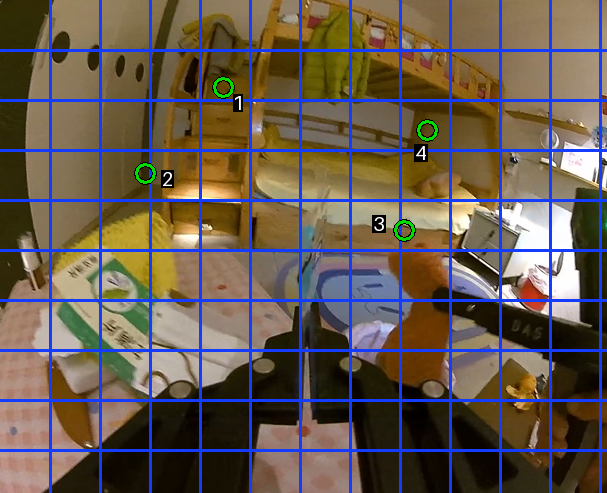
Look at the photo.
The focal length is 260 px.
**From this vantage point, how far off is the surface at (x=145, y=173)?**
2.20 m.

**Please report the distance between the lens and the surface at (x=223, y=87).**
Its depth is about 1.87 m.

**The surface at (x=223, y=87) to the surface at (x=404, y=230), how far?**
Best guess: 1.84 m.

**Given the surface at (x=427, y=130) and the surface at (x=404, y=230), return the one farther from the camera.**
The surface at (x=427, y=130) is the farther one.

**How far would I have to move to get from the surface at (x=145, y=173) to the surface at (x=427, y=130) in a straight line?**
Approximately 3.07 m.

